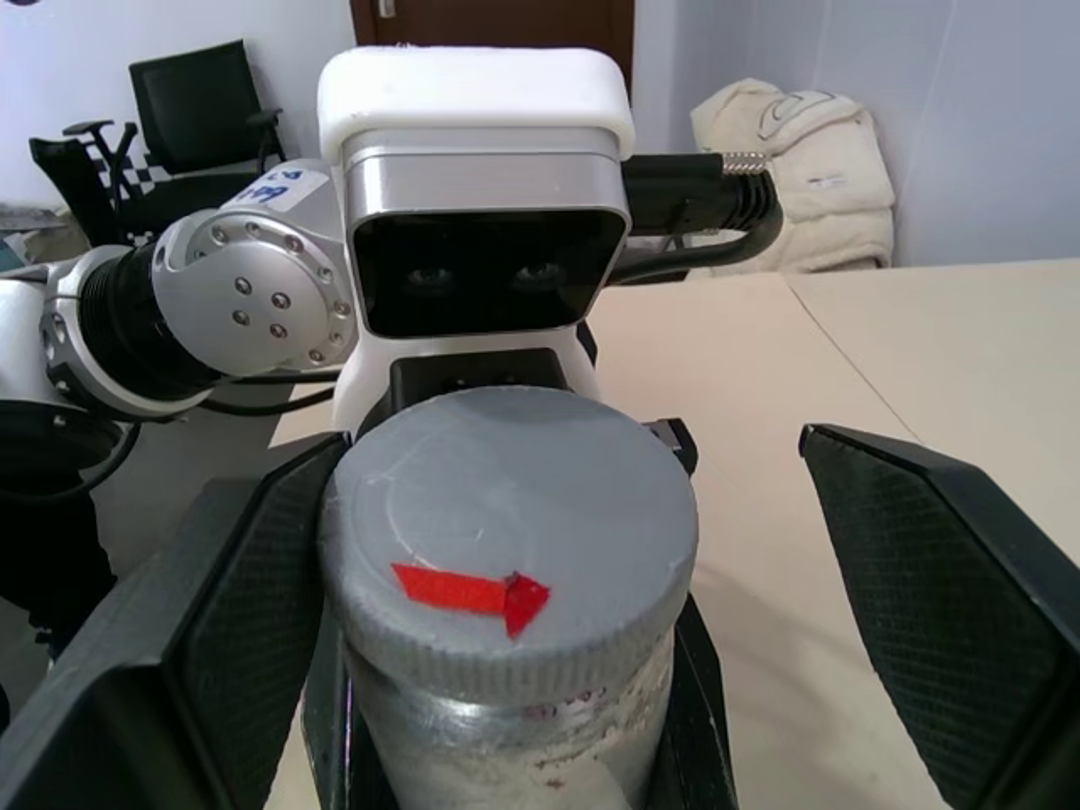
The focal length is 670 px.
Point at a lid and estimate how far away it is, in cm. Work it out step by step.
Position in the image: (542, 485)
Opposite edges: (321, 545), (696, 545)
Size in the image = 696 - 321 = 375 px
True size ~ 4.1 cm
Distance = focal length * true size / size in the image = 670 * 4.1 / 375 = 7.3 cm
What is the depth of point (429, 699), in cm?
6.7
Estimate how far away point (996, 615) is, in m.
0.061
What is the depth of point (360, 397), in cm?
13.8
